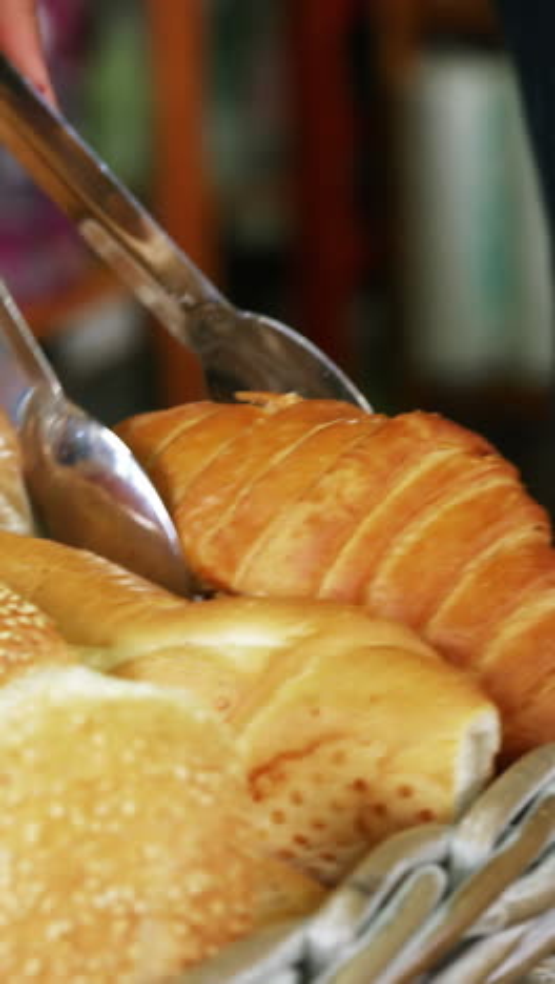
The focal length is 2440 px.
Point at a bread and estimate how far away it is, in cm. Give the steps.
Position in the image: (335, 722)
Edges: (188, 633), (469, 797)
Apparent size = sqrt((469 - 188)^2 + (797 - 633)^2) = 325 px
Real size: about 9.0 cm
Distance from the camera = focal length * real size / apparent size = 2440 * 9.0 / 325 = 67.6 cm
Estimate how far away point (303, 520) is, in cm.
75.3
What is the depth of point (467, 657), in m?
0.738
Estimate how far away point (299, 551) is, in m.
0.749
